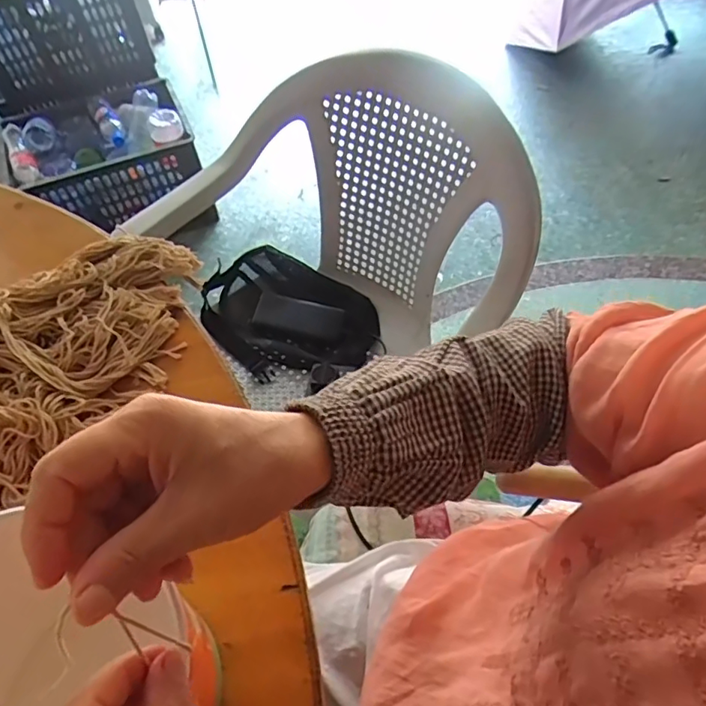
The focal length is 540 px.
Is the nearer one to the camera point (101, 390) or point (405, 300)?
point (101, 390)

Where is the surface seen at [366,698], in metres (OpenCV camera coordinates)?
(0.012, 0.303, 0.475)

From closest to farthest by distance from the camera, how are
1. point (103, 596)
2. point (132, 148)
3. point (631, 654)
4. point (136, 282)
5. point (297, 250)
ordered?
point (103, 596), point (631, 654), point (136, 282), point (132, 148), point (297, 250)

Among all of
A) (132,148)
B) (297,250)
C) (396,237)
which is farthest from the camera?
(297,250)

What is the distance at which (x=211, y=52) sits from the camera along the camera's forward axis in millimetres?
1937

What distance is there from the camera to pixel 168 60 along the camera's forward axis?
6.887 feet

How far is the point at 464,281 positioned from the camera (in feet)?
5.07

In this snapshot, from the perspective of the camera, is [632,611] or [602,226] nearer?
[632,611]

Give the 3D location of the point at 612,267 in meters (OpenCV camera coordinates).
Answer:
(0.749, -0.245, 1.558)

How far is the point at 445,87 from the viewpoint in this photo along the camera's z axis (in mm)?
683

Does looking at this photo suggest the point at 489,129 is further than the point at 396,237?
No

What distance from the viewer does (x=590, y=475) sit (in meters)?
0.36

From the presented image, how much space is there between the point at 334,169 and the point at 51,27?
1.08 metres

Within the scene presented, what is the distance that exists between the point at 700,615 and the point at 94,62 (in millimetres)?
1789

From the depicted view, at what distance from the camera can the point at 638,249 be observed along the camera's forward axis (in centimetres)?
159.2

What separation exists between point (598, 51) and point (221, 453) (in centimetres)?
236.2

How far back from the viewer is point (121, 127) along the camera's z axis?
56.63 inches

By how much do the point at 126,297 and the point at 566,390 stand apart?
0.39m

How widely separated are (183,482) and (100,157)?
5.030 feet

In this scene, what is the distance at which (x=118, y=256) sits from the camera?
1.738 ft

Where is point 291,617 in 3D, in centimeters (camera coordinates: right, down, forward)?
(-4.2, 17.9, 36.8)

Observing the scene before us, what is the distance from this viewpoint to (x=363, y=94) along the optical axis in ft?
2.52

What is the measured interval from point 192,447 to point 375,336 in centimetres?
73.6
